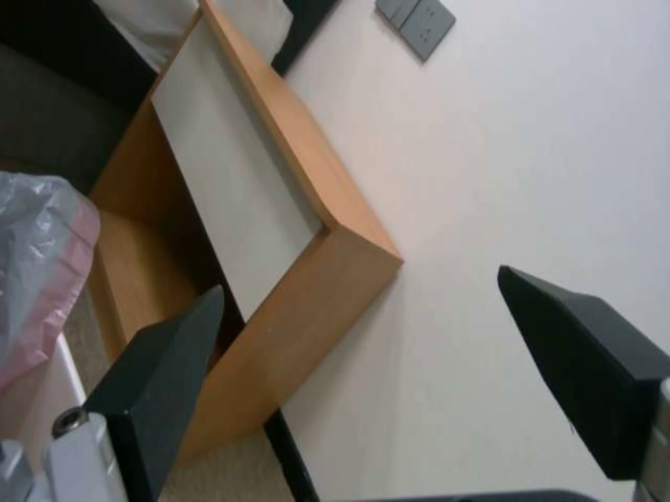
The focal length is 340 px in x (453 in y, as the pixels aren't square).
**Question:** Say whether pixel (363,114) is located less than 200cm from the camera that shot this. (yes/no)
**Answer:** Yes.

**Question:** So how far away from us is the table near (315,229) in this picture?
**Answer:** 42.3cm.

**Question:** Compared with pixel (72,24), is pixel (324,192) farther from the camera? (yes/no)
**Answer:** No.

